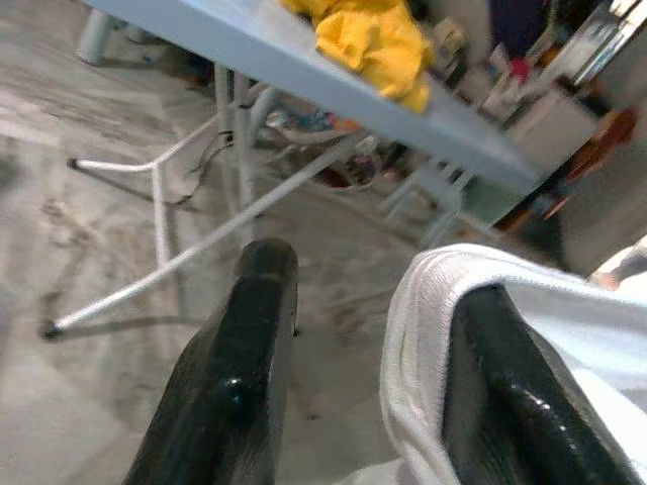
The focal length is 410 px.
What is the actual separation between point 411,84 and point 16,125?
42.92 inches

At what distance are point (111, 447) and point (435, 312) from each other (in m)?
0.86

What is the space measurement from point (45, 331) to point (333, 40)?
0.74m

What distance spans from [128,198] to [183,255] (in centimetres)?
41.8

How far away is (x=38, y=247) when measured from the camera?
895 mm

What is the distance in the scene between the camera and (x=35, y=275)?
852 mm

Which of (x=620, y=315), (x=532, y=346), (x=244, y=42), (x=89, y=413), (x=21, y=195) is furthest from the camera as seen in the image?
(x=21, y=195)

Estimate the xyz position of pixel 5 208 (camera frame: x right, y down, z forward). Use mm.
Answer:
(-723, -76, 910)

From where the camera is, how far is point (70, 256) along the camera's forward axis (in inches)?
36.26

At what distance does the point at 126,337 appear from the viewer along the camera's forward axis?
2.858ft

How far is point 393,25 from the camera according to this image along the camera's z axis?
0.59 meters

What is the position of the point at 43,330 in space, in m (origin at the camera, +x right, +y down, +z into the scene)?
(-0.550, 0.171, 0.786)

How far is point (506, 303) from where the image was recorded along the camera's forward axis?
0.07 metres

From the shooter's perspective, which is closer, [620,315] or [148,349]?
[620,315]

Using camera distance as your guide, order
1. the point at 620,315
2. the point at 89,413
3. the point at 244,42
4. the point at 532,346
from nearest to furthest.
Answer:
the point at 532,346
the point at 620,315
the point at 244,42
the point at 89,413

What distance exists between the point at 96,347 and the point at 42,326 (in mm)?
105

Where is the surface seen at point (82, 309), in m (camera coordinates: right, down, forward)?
(-0.489, 0.134, 0.809)

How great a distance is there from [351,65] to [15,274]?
79.1 cm

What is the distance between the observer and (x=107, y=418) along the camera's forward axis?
30.08 inches

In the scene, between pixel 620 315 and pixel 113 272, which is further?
pixel 113 272

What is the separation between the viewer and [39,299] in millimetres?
827

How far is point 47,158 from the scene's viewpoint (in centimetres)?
106.9
